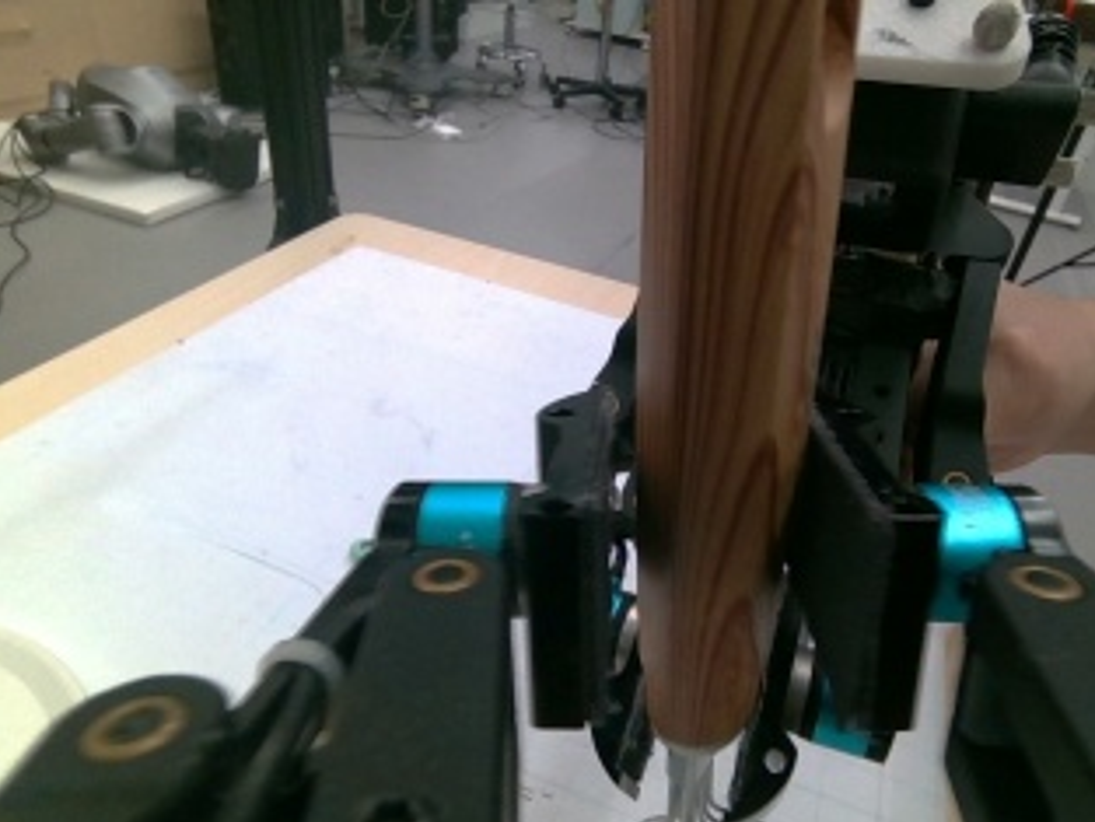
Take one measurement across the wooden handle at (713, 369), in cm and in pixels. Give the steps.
True span ≈ 2.0 cm
Opposite edges: (637, 363), (815, 378)
Span in the image = √((815 − 637)² + (378 − 363)²) = 179 px
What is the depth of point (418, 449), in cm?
44.7
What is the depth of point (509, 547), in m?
0.08
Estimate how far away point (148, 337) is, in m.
0.50
